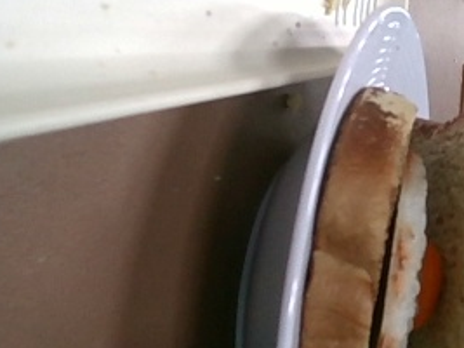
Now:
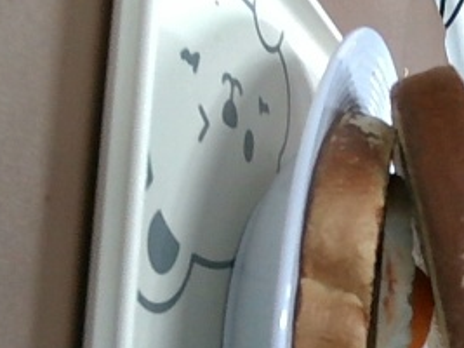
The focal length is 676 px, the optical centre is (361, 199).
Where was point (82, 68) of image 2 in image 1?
out of view
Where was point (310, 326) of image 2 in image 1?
moved
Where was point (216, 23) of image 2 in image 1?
out of view
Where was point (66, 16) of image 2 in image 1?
out of view
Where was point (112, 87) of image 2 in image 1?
out of view
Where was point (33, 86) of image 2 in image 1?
out of view
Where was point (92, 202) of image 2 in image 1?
out of view
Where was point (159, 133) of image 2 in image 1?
out of view
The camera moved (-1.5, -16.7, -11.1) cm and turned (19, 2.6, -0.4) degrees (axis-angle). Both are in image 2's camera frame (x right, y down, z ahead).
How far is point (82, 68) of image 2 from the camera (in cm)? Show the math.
Same point in image 1: out of view, so can't triangulate
Depth by eye ≈ 14.3 cm
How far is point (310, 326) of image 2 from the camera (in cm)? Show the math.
Same point in image 1: it moved, so can't triangulate
Depth by eye ≈ 16.7 cm
